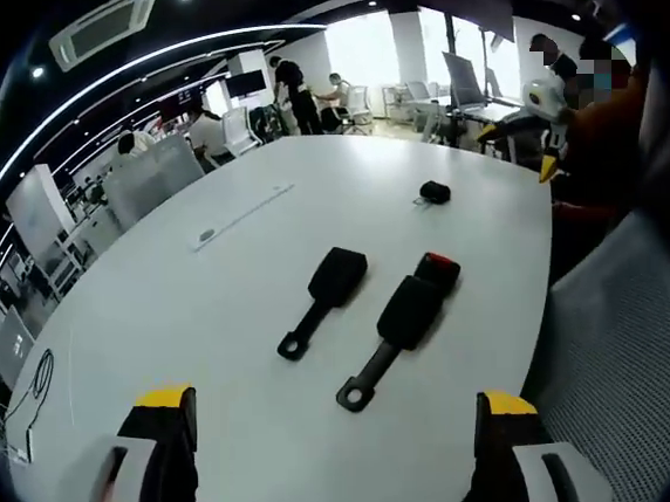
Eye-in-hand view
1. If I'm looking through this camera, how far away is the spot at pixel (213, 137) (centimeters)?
177.8 cm
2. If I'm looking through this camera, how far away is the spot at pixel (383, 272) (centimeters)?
32.7 cm
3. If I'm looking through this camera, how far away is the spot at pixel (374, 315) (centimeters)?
28.0 cm
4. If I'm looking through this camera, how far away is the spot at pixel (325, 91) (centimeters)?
329.4 cm
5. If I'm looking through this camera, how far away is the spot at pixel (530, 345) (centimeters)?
20.1 cm
